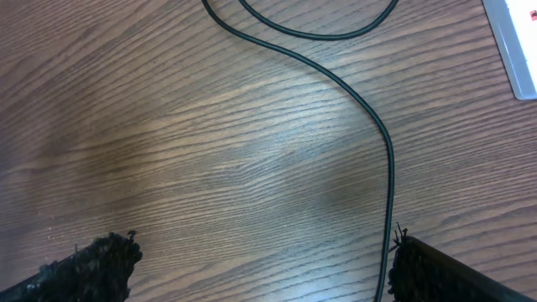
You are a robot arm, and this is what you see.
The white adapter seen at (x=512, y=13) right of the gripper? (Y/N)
Y
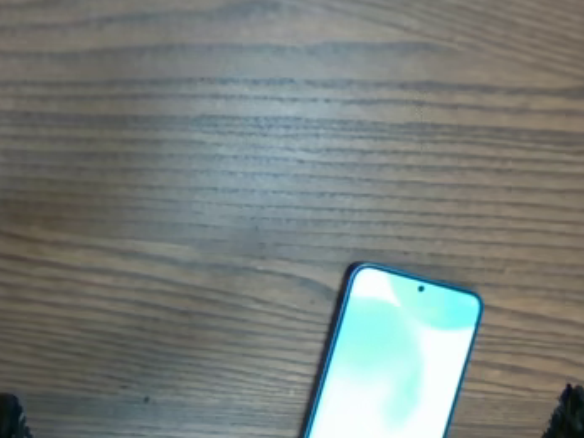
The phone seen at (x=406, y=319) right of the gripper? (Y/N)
Y
